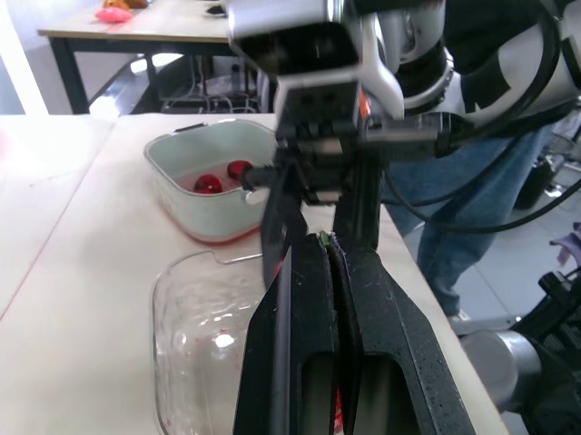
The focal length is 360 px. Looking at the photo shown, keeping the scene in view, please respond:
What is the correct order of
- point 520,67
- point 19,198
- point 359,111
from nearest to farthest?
point 359,111, point 520,67, point 19,198

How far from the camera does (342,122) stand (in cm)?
14.7

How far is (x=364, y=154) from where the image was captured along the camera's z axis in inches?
6.31

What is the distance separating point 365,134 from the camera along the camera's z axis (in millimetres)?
155

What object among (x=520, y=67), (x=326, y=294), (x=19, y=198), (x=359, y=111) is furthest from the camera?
(x=19, y=198)

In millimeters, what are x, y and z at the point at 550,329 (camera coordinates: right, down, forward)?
(359, 161, 492)

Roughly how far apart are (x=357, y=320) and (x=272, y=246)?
0.305ft

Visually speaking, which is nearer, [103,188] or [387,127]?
[387,127]

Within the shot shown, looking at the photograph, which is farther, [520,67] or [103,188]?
[103,188]

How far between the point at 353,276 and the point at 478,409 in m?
0.267

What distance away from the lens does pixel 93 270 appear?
0.347m

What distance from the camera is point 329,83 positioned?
156 mm

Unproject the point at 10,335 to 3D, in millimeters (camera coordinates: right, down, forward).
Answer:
(-233, 100, 288)

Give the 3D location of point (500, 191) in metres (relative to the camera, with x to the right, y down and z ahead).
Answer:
(0.457, -0.051, 0.782)

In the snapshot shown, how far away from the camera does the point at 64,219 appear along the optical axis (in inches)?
16.03

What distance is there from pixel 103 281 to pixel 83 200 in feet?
0.494

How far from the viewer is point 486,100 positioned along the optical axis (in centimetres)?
31.0

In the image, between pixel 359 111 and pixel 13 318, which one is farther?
pixel 13 318

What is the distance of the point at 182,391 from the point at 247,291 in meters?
0.102

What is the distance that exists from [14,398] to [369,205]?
285mm

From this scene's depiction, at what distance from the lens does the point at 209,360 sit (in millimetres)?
276

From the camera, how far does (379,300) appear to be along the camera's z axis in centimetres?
6.5
